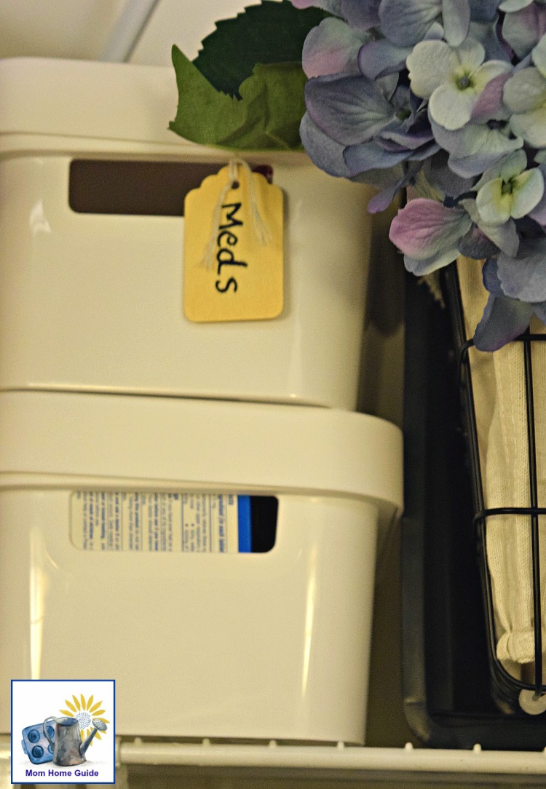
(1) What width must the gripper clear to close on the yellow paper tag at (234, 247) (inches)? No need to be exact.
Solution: It measures about 2 in.
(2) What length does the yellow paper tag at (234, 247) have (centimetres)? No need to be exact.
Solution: Looks like 7 cm.
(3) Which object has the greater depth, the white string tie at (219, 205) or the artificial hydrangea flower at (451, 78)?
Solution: Probably the white string tie.
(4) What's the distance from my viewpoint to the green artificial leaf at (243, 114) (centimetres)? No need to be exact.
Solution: Roughly 54 cm from the viewpoint.
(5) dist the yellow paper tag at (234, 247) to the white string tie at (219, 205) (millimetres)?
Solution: Roughly 22 mm.
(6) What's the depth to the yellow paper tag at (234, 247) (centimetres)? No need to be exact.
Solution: Roughly 56 cm from the viewpoint.
